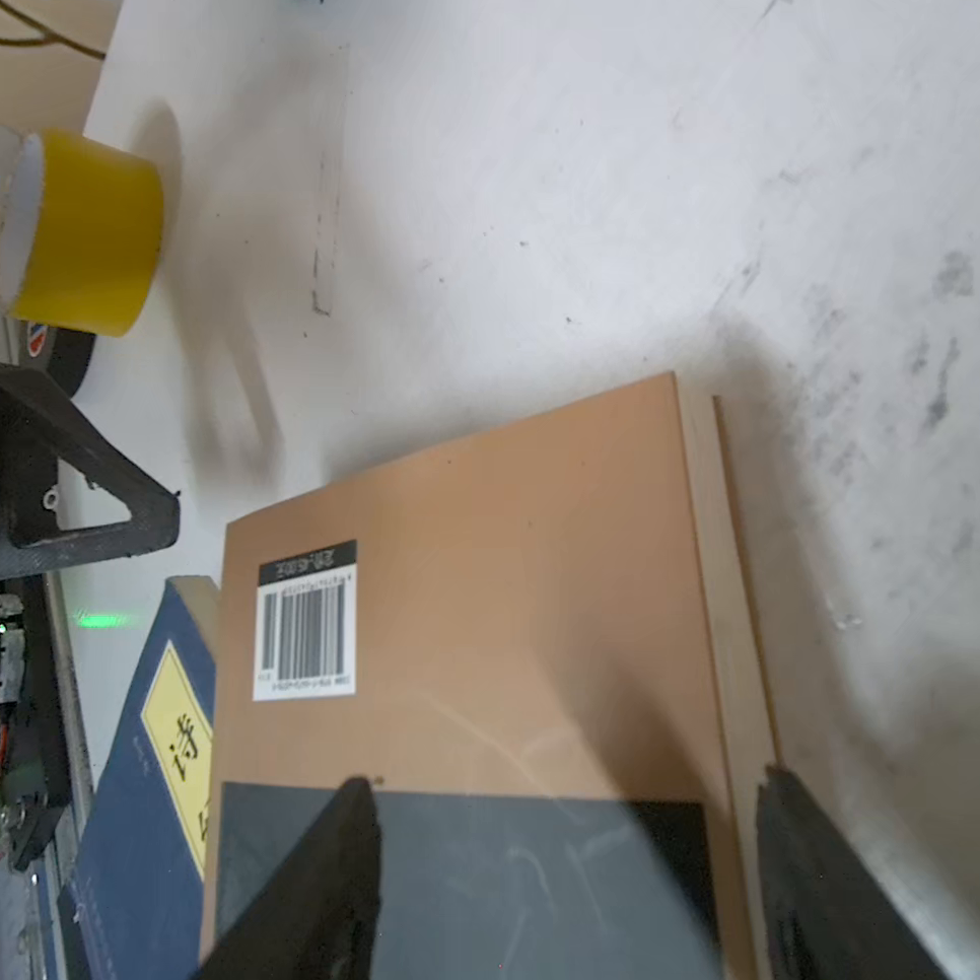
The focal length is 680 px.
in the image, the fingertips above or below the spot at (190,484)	below
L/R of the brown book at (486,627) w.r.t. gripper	left
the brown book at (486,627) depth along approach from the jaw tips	3.5 cm
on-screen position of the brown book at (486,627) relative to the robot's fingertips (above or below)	above
